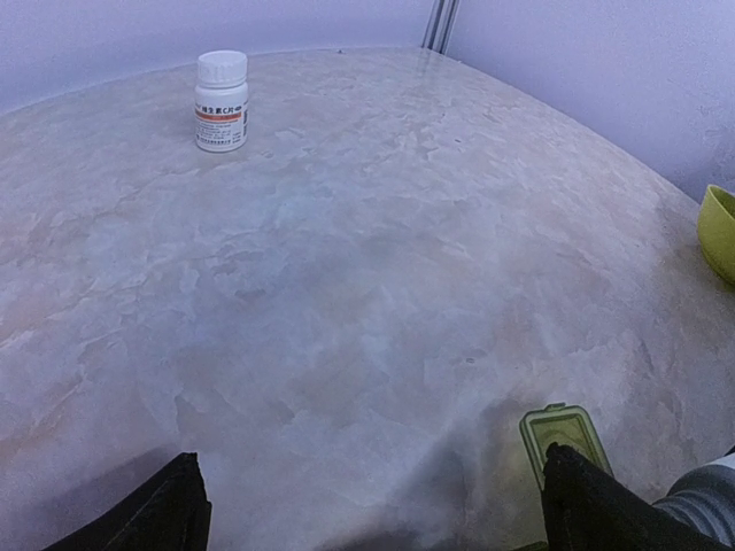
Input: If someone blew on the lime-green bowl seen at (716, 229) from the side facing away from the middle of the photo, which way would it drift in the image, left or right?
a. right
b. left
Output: b. left
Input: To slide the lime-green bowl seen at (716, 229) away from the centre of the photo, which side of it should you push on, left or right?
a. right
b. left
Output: b. left
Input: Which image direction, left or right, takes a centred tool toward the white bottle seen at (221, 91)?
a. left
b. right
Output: a. left
